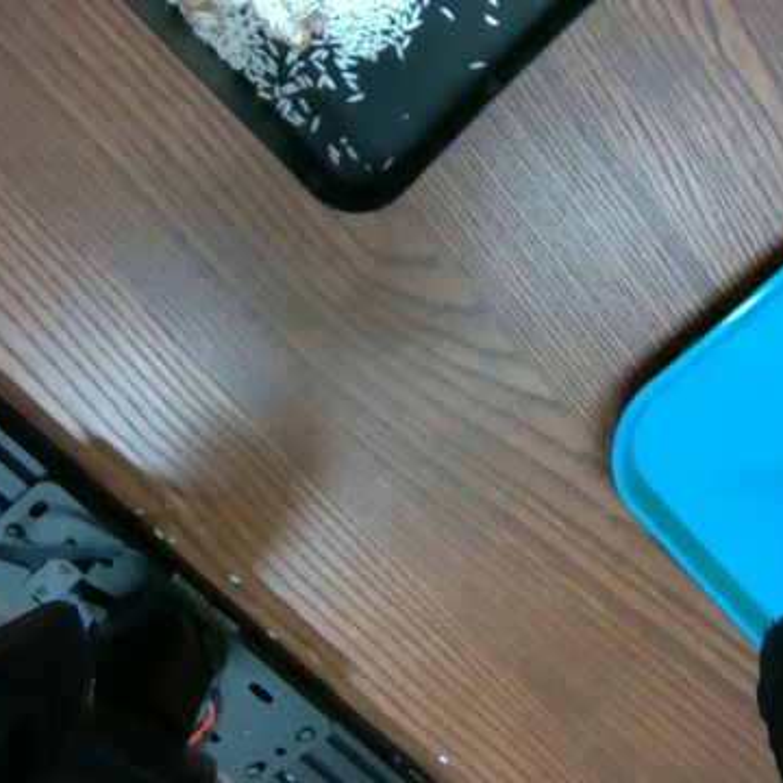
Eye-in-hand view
**Question:** How far vertically does the black tray @ (423, 88) sit from the gripper's forward line, in the gripper's own frame, in centimetres?
**Answer:** 5.7 up

**Question:** How far must the end effector move forward until its tips are level with the black tray @ (423, 88), in centimetres? Digits only.
**Answer:** 25.2

